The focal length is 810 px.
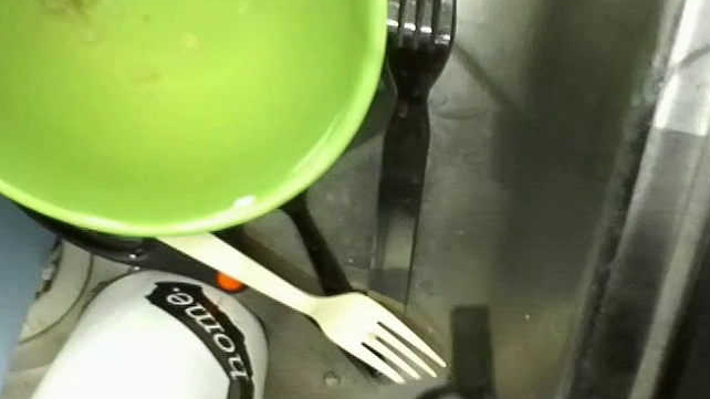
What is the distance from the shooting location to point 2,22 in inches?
11.28

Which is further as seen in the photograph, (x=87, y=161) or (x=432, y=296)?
(x=432, y=296)

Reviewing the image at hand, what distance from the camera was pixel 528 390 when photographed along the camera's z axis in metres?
0.289

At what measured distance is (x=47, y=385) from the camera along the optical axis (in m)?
0.312

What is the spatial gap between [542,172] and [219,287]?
6.16 inches

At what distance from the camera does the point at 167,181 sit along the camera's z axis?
0.931ft

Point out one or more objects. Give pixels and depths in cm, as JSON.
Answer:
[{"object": "green bowl", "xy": [236, 83], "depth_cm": 30.1}]

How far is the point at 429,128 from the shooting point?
347 millimetres

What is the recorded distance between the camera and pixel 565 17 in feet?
0.919

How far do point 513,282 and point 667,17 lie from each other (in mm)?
139

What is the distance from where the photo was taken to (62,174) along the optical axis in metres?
0.278

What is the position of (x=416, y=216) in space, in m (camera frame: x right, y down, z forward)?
(0.028, 0.007, 0.361)

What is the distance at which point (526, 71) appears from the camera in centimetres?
31.6

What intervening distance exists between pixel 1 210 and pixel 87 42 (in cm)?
9.1

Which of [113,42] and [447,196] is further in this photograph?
[447,196]

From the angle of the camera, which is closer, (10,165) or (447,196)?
(10,165)

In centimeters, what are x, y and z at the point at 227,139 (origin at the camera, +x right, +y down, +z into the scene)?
(-4.3, -2.0, 29.2)

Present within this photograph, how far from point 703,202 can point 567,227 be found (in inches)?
1.92
